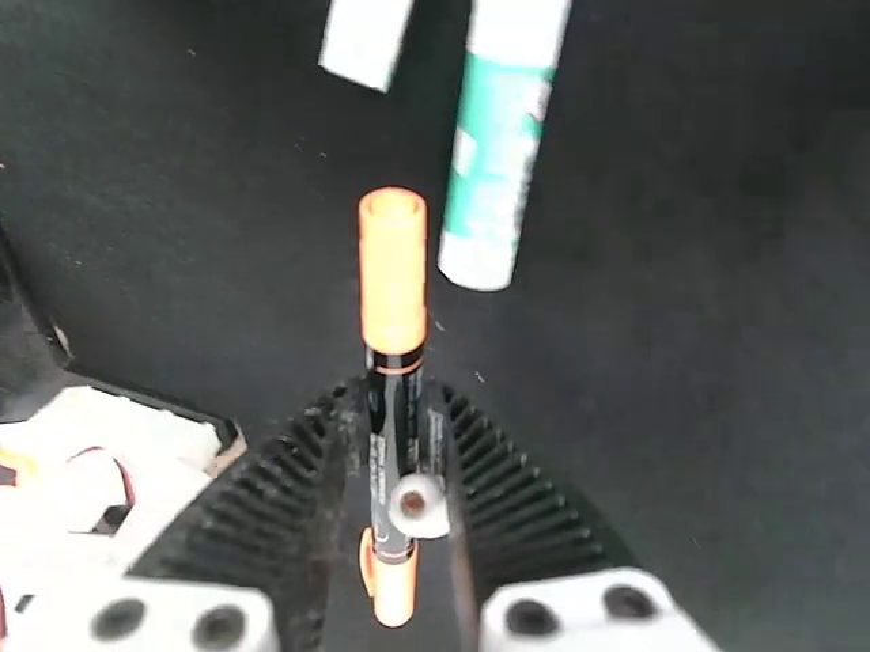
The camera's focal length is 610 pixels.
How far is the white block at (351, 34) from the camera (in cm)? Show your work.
Real size ≈ 1.8 cm
Opposite edges: (325, 27), (400, 47)
Size in pixels = √((400 − 325)² + (47 − 27)²) = 78 px
Depth = focal length × real size / size in pixels = 610 × 1.8 / 78 = 14.1 cm
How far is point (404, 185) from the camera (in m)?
0.178
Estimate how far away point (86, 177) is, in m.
0.183
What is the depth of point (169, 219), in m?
0.188
